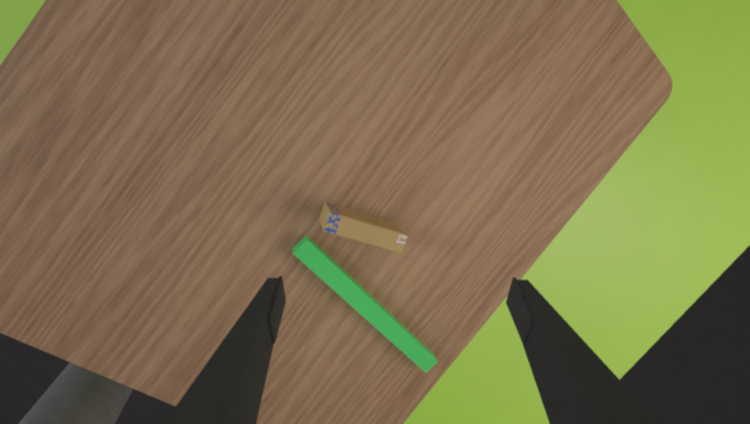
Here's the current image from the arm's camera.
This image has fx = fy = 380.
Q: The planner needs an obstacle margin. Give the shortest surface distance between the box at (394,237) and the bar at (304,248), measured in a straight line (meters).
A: 0.016m
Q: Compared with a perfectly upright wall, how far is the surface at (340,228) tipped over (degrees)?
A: 90 degrees
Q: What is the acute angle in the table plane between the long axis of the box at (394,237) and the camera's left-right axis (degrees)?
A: 20 degrees
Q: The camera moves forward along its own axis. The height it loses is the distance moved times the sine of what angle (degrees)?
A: 70 degrees
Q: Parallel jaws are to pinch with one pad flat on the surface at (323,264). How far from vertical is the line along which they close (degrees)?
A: 0 degrees
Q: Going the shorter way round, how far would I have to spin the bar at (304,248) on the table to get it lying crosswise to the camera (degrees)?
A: 48 degrees
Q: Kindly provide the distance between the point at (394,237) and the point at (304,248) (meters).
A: 0.069m
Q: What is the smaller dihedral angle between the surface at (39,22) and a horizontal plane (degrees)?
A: 0 degrees
